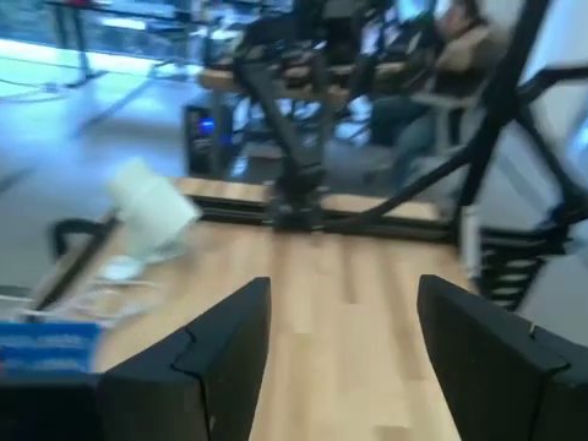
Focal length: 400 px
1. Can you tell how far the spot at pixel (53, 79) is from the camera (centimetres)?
approximately 407.1 centimetres
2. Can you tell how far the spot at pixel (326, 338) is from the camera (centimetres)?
approximately 61.9 centimetres
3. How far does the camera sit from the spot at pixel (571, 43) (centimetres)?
approximately 351.8 centimetres
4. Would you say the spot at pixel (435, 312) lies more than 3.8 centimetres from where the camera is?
yes
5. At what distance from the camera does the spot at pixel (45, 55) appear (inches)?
approximately 169.2 inches
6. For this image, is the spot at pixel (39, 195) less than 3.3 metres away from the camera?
yes
